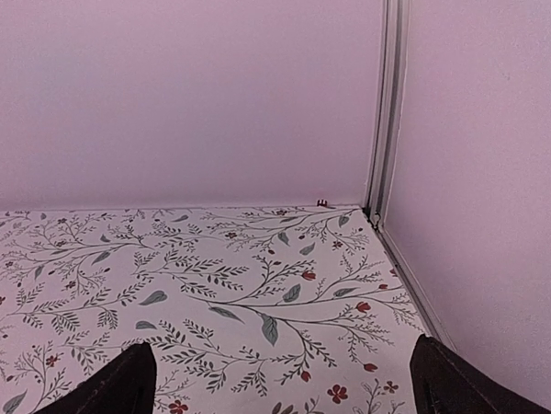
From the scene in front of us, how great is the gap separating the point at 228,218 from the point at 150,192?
5.92 inches

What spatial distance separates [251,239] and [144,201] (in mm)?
217

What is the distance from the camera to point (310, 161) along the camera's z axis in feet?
1.612

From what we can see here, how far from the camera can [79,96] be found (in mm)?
412

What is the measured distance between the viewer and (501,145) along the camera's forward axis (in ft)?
0.731

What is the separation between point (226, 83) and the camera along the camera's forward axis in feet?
1.400

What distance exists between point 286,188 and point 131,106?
0.916ft

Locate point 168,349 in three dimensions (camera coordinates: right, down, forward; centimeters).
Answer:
(-9.7, 12.9, 25.4)

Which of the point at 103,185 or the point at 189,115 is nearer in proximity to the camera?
the point at 189,115

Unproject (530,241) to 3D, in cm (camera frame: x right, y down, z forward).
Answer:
(20.1, 2.8, 19.0)

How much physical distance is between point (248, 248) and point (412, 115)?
288 mm

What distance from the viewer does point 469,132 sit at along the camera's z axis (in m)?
0.270

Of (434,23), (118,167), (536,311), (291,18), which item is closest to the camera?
(536,311)

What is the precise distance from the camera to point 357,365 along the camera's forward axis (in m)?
0.241

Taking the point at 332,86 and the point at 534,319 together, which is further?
the point at 332,86

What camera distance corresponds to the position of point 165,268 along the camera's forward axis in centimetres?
35.7

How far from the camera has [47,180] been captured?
0.470 m

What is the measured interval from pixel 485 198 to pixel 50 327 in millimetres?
456

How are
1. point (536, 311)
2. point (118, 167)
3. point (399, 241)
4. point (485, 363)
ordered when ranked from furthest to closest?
1. point (118, 167)
2. point (399, 241)
3. point (485, 363)
4. point (536, 311)

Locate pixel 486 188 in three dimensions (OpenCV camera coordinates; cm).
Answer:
(19.8, -1.7, 24.9)

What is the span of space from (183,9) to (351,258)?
40.8 cm

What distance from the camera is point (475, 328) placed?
24.4 cm
